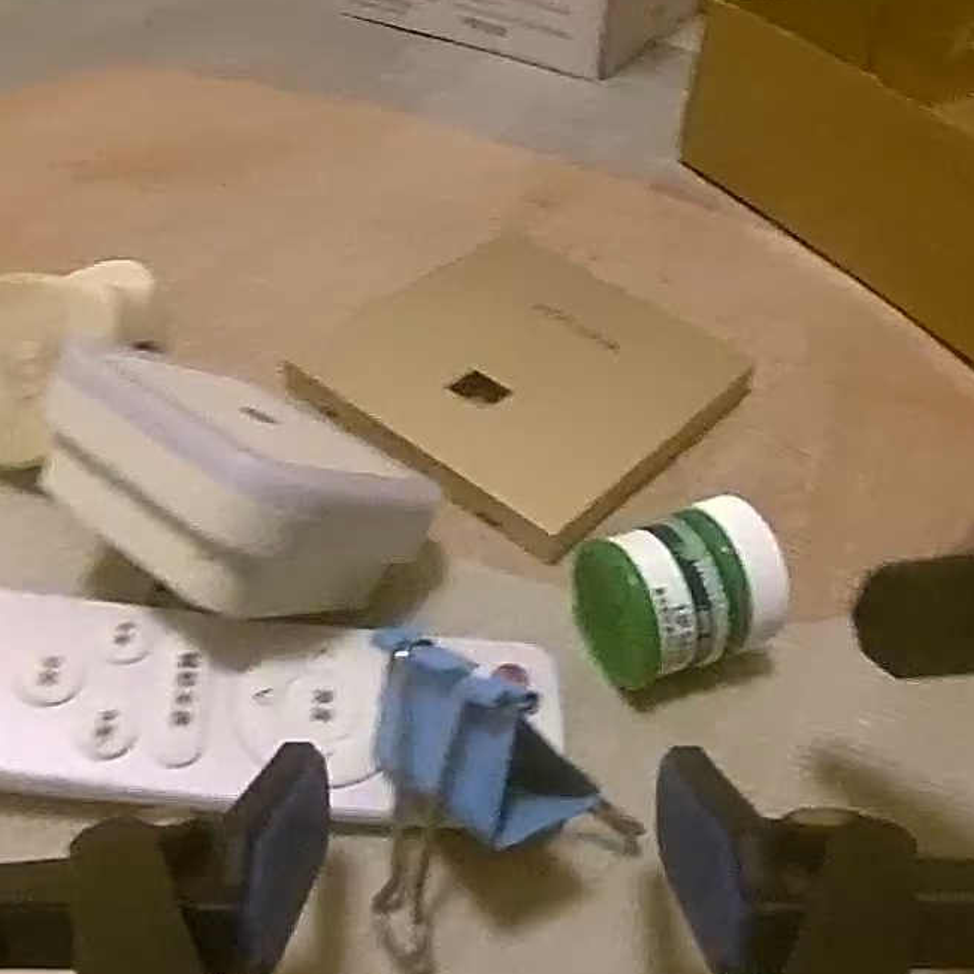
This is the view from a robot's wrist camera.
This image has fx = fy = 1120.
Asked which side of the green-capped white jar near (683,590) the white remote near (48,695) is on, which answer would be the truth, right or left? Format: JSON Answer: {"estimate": "left"}
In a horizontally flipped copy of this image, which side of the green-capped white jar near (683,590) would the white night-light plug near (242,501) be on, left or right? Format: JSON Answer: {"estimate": "right"}
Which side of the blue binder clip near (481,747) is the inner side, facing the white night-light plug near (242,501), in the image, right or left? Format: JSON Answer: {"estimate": "left"}
